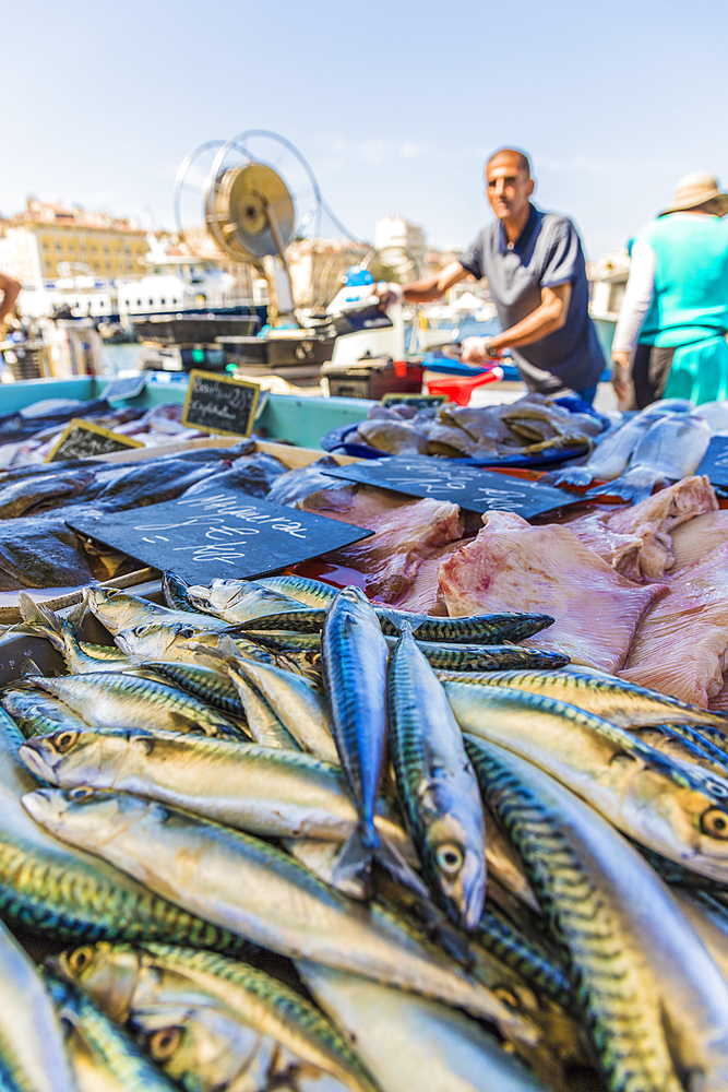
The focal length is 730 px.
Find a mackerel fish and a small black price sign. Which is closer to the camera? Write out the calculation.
Mackerel fish: at (259, 893), depth ≈ 39.7 cm
Small black price sign: at (219, 535), depth ≈ 78.6 cm
Comparison: 39.7 < 78.6
Closer to the camera: mackerel fish
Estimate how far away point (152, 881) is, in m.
0.41
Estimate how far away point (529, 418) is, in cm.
109.6
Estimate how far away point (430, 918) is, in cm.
38.3
